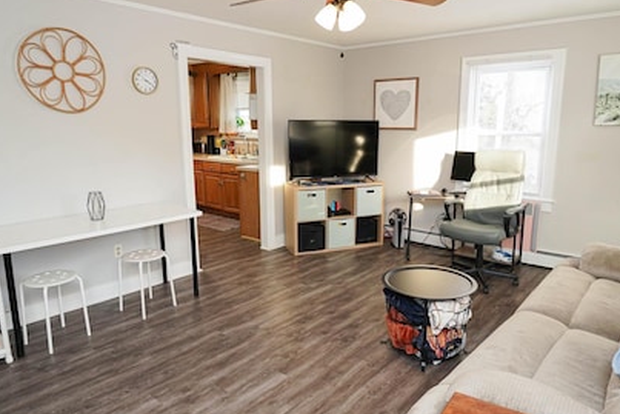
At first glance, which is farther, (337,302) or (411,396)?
(337,302)

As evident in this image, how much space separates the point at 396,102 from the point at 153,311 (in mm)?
3615

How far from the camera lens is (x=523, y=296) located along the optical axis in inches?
145

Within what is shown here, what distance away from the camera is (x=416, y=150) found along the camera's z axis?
5229 mm

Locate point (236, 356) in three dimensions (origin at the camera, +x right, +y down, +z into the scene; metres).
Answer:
(-0.47, 0.97, 2.85)

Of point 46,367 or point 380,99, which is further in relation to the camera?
point 380,99

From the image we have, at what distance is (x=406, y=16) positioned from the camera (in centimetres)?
393

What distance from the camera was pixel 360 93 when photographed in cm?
566

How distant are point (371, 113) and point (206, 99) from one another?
315cm

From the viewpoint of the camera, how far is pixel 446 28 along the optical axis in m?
4.48

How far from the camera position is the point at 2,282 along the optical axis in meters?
3.26

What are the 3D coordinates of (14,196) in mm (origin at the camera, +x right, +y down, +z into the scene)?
(-2092, -76, 3233)

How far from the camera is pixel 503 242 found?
462cm

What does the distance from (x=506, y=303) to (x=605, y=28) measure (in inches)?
104

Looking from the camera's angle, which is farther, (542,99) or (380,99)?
(380,99)

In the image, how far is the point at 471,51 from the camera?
4.63 m

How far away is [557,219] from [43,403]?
14.6 ft

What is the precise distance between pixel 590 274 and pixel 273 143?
340 cm

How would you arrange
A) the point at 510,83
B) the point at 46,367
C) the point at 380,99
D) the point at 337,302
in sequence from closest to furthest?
the point at 46,367 < the point at 337,302 < the point at 510,83 < the point at 380,99

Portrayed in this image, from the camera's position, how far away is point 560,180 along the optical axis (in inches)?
165

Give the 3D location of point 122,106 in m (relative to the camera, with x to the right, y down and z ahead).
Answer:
(-1.55, -0.83, 3.72)

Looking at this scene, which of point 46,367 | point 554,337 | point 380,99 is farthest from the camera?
point 380,99

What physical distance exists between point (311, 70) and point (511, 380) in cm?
455
